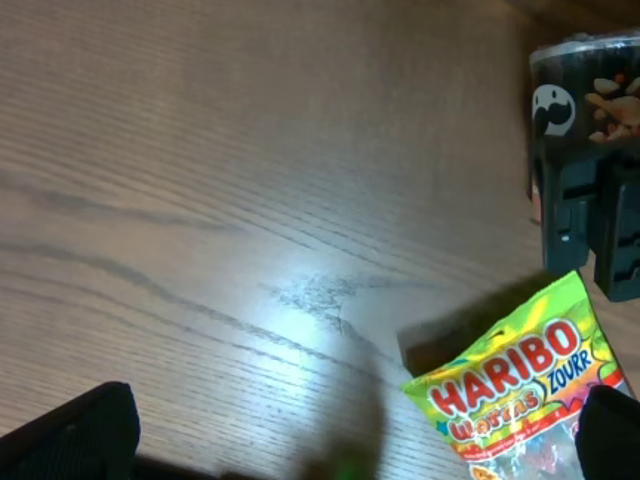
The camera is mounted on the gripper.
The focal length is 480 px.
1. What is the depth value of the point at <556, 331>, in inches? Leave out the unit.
12.3
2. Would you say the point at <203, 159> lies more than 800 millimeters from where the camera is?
no
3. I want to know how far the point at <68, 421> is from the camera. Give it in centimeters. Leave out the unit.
7.8
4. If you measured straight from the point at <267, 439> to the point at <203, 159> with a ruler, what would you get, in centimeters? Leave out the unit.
21.7
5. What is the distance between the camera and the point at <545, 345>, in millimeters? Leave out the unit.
314
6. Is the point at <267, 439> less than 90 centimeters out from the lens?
yes
